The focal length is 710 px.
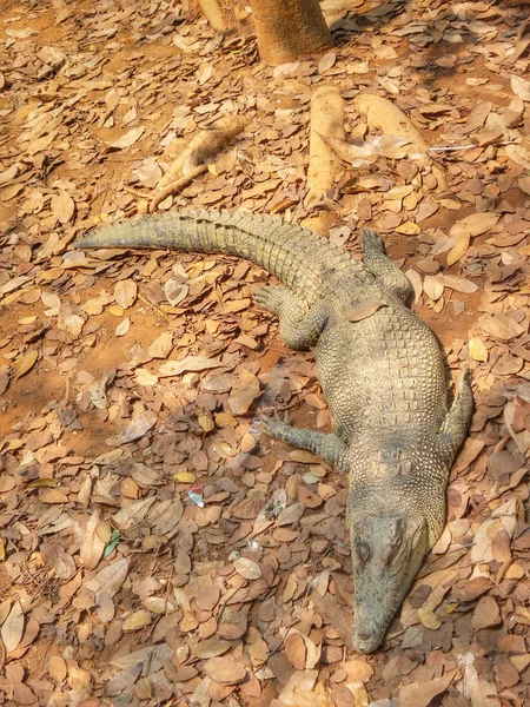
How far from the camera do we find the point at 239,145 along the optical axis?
553 centimetres

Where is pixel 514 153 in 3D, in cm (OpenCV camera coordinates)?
(164, -132, 467)

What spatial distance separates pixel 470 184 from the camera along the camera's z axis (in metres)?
4.62

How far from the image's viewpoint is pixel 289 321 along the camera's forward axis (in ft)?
14.1

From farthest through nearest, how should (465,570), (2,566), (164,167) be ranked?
(164,167), (2,566), (465,570)

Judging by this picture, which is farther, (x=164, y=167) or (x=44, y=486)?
(x=164, y=167)

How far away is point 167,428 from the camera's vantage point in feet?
13.3

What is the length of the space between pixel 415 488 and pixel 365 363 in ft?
2.48

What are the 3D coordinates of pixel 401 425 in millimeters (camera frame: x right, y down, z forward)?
(680, 362, 3543)

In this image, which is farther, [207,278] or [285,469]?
[207,278]

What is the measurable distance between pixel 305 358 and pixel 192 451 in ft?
2.94

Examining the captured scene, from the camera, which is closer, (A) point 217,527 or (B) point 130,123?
(A) point 217,527

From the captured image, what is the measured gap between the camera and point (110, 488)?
3.86 meters

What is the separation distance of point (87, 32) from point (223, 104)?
8.24 feet

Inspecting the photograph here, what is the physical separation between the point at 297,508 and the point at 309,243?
1730mm

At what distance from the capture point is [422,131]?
16.5 ft

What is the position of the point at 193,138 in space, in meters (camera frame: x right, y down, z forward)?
(-0.56, -1.69, 5.56)

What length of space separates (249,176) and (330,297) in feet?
5.13

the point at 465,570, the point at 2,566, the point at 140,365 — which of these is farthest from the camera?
the point at 140,365

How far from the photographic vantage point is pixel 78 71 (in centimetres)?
691

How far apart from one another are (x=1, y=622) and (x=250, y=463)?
1.46m

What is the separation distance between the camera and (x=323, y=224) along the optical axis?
15.8 feet

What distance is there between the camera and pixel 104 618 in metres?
3.41
